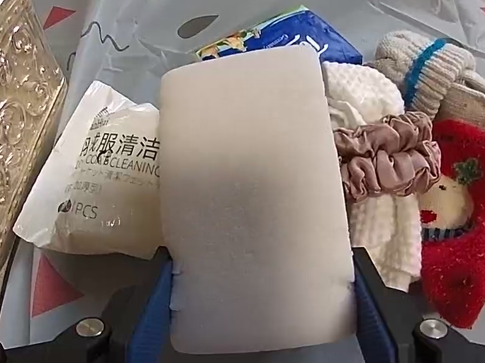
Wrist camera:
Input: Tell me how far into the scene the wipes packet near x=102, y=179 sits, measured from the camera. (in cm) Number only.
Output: 14.5
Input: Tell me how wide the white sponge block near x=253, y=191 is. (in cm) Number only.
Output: 5.6
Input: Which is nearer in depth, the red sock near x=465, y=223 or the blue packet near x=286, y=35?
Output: red sock
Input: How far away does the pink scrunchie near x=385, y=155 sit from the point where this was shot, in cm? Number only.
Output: 14.8
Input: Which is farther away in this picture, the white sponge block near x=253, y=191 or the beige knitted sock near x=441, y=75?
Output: beige knitted sock
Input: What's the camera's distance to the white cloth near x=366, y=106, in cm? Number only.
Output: 16.2
